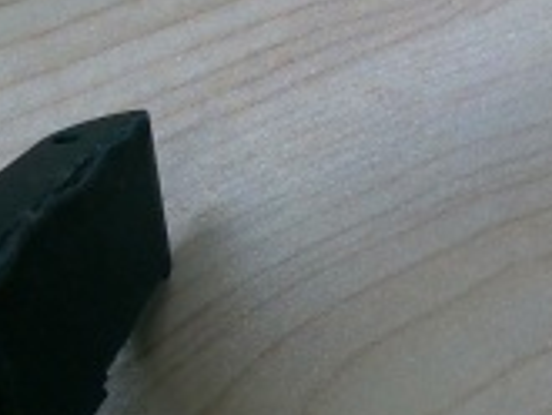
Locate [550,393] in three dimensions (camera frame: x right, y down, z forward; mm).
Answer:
(35, 24, 91)

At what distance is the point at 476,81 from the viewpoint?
0.107 meters

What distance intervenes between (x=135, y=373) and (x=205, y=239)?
0.020 meters

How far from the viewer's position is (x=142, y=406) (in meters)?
0.101

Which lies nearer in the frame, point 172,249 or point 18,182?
point 18,182

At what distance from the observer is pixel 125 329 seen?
8.7cm

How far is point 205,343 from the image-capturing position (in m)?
0.102

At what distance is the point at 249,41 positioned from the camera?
0.116 metres

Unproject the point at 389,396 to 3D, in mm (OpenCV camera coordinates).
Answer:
(15, 25, 95)

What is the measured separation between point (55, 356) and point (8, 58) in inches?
2.52

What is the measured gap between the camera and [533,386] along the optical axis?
0.300ft

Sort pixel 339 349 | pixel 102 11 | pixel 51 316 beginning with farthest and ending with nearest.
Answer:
pixel 102 11, pixel 339 349, pixel 51 316

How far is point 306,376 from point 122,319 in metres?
0.026

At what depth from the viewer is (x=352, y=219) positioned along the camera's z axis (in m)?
0.104

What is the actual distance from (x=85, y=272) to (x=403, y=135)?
5.0cm

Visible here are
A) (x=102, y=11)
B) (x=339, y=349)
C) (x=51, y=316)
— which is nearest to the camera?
(x=51, y=316)

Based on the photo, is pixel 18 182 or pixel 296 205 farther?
pixel 296 205

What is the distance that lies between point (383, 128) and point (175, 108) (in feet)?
0.103

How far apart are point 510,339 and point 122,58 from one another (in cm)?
7.2

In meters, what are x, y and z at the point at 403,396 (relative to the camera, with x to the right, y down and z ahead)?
(0.017, 0.025, 0.094)

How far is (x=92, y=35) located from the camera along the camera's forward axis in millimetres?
121

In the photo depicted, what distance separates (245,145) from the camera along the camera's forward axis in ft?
0.362
